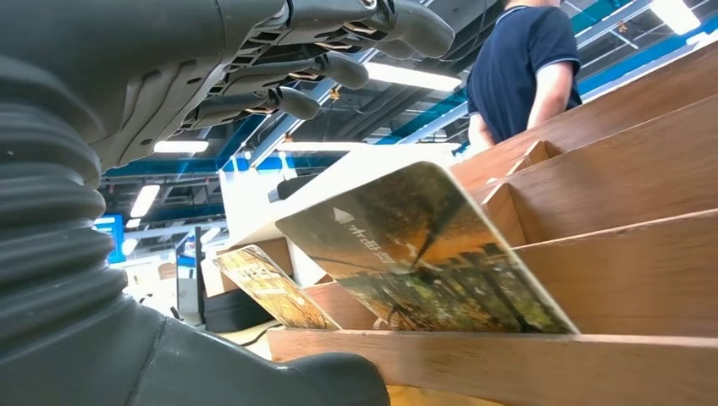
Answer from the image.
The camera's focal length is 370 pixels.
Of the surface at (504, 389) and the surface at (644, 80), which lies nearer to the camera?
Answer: I'd say the surface at (504, 389).
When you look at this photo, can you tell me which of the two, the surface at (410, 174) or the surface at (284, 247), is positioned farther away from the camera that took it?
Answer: The surface at (284, 247) lies farther out.
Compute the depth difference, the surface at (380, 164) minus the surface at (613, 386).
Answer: The surface at (380, 164) is 0.460 meters farther back.
